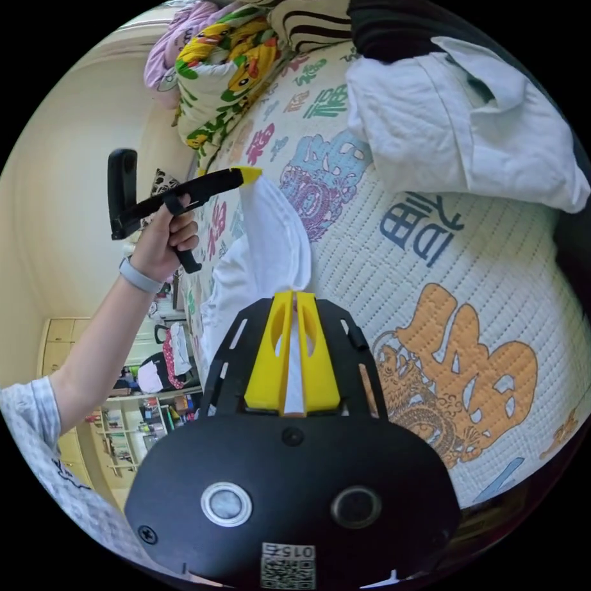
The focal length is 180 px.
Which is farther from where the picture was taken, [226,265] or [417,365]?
[226,265]

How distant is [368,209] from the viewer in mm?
190

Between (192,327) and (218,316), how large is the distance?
2.324ft

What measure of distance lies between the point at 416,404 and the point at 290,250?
0.258 m

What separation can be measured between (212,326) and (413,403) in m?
0.683

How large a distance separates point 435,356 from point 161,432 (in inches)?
127.22

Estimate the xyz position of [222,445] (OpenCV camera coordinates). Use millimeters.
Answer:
(-22, 45, 40)

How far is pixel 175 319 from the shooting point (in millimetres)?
2269

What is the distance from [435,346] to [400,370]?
0.150ft

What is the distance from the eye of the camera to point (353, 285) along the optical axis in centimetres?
20.8

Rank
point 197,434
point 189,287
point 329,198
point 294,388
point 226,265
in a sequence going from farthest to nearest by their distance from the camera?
point 189,287
point 226,265
point 294,388
point 329,198
point 197,434

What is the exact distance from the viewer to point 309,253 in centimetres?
25.0

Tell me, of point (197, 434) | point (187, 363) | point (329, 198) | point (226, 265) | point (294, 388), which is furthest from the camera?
point (187, 363)

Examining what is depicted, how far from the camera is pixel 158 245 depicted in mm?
195

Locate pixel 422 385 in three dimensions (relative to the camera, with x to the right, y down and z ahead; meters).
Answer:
(0.130, 0.091, 0.143)

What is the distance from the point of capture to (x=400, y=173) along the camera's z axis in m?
0.121

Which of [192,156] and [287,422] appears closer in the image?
[287,422]

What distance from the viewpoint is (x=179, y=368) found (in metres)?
1.526

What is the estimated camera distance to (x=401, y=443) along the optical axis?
0.128ft

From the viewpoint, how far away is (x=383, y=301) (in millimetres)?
180

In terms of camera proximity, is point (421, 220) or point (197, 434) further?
point (421, 220)

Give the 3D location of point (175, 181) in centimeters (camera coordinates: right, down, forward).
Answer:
(-120.4, -114.4, 137.2)

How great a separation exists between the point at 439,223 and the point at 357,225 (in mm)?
95
